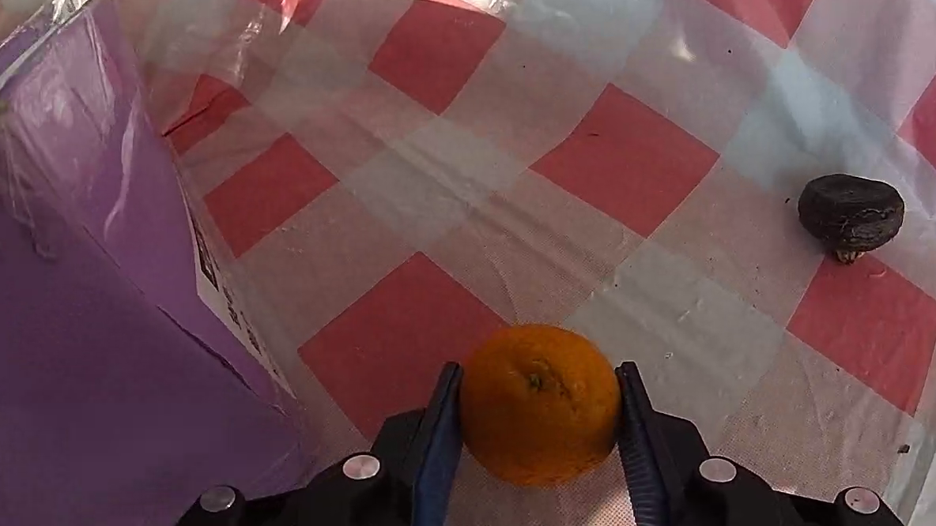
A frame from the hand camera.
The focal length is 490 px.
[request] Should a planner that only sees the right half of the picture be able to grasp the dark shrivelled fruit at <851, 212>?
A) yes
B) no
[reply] A) yes
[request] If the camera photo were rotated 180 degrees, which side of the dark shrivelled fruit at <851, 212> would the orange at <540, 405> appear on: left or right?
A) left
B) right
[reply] B) right
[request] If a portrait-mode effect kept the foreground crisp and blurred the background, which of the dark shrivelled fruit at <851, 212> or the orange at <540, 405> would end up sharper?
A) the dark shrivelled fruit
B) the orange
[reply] B) the orange
